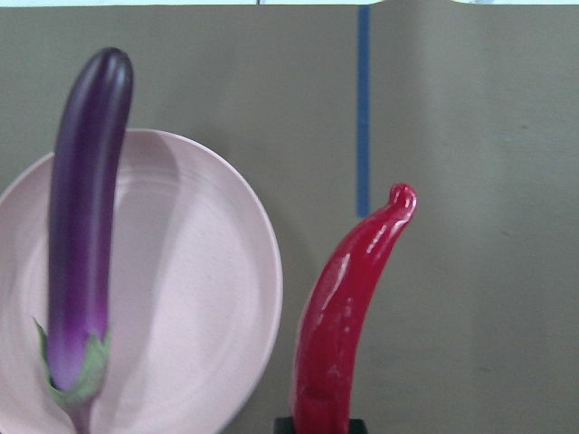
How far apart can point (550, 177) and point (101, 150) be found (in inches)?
12.61

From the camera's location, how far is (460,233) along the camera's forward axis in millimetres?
303

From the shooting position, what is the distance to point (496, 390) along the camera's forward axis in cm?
26.9

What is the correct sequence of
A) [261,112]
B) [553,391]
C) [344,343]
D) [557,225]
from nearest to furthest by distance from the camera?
[344,343] < [553,391] < [557,225] < [261,112]

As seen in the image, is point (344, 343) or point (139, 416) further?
point (139, 416)

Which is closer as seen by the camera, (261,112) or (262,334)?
(262,334)

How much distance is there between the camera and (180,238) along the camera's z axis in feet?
1.046

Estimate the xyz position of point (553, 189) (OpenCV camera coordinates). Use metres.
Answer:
(0.191, -0.022, 0.305)

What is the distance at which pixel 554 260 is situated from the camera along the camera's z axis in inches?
11.41

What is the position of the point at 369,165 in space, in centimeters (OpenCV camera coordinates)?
(6.2, -4.2, 32.6)

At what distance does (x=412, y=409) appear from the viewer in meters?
0.271

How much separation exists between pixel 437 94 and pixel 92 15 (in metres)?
0.332

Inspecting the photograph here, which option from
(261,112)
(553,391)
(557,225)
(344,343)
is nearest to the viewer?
(344,343)

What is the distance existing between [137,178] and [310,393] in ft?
0.827

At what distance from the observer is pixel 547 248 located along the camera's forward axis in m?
0.293

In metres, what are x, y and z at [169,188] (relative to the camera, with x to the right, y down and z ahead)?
(-0.095, -0.024, 0.331)

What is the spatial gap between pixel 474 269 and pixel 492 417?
3.71 inches

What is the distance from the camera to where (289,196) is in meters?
0.326

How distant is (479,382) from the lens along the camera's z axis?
0.272 m

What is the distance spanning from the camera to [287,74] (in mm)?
361

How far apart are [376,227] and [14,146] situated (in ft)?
1.153

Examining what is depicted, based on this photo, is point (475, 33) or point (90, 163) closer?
point (90, 163)

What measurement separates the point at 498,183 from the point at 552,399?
0.148 m
